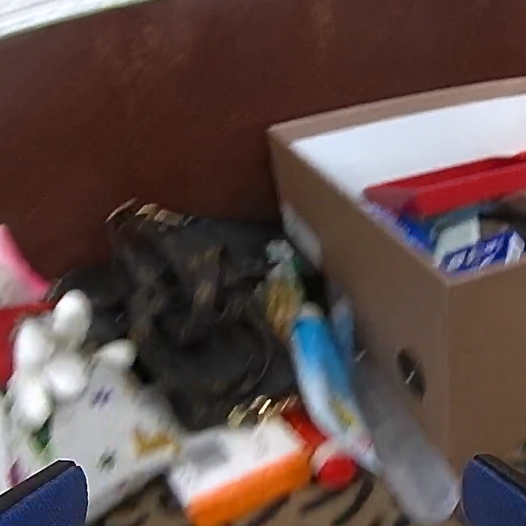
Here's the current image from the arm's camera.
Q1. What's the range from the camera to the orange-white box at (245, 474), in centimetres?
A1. It's 28.6 cm away.

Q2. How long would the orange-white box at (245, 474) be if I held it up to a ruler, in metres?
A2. It's about 0.070 m long.

